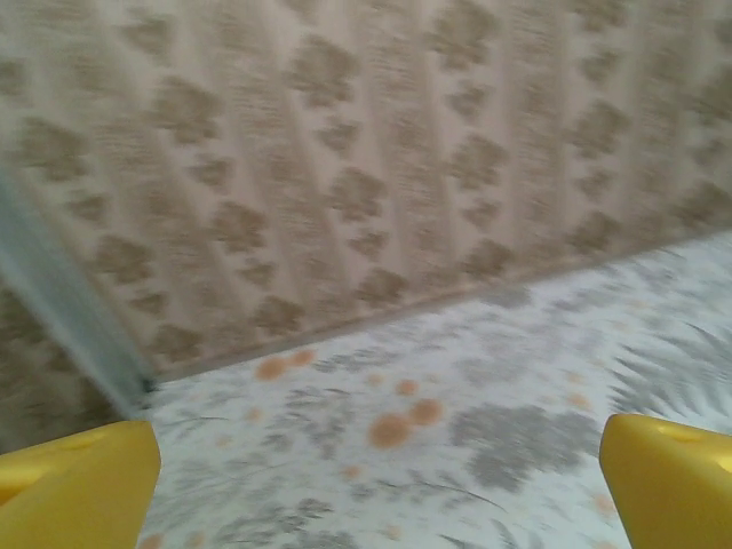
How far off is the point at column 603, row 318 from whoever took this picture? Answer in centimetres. Around 48.4 cm.
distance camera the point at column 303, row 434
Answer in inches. Somewhere near 17.8 in.
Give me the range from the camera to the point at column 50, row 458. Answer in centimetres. Close to 7.4 cm.
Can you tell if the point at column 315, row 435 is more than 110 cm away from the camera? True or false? false
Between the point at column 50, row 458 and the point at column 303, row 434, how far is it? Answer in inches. Roughly 15.8 in.
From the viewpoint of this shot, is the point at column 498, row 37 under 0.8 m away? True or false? true
